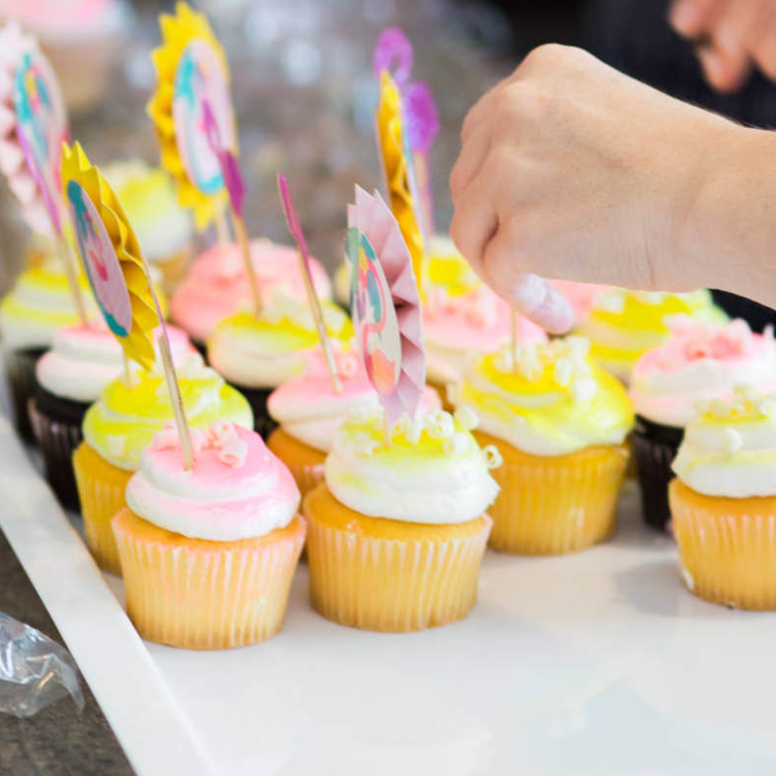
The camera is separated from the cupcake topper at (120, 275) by 39 in.
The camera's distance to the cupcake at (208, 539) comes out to 39 in.
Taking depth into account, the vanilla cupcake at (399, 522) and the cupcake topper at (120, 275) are 5 in apart.
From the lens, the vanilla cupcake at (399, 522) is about 40 in away.
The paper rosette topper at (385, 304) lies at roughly 39 in from the camera.
